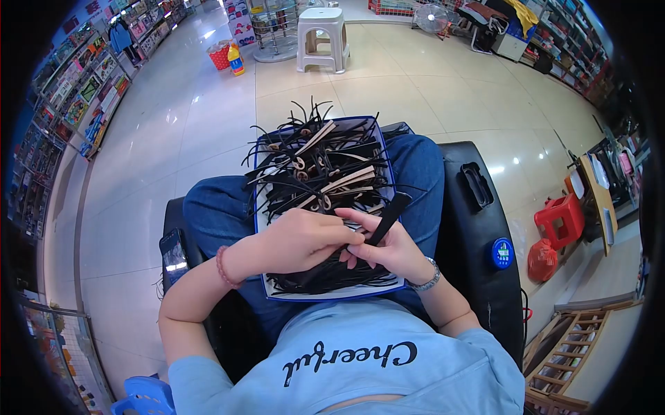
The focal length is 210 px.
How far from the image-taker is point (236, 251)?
0.774 ft

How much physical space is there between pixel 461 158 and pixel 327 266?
415 millimetres

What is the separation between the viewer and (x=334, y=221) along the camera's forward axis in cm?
24.9

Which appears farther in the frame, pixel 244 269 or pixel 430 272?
pixel 430 272

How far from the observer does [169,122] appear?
4.133 feet

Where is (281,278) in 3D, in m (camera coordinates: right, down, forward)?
(-0.100, 0.135, 0.394)

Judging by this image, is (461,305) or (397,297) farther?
(397,297)

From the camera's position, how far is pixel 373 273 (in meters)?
0.414

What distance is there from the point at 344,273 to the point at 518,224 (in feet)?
3.530

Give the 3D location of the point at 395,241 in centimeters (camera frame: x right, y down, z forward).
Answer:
(8.0, 4.1, 26.0)

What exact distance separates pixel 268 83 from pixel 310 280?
1.558 m

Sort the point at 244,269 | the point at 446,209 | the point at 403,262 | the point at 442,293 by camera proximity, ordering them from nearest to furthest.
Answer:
the point at 244,269, the point at 403,262, the point at 442,293, the point at 446,209

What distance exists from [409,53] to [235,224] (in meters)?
2.149

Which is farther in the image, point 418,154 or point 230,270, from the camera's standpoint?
point 418,154

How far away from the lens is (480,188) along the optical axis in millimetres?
411

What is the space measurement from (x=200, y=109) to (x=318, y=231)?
5.494 ft

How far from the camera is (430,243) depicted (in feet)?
1.392

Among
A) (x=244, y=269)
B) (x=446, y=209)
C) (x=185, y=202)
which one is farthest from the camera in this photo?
(x=446, y=209)

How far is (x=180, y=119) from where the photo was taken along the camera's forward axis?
1.260 meters

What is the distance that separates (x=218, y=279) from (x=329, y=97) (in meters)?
1.326

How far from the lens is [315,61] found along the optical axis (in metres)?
1.258

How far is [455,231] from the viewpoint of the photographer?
422mm

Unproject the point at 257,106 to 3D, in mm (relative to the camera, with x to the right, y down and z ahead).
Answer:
(-508, -699, 1252)
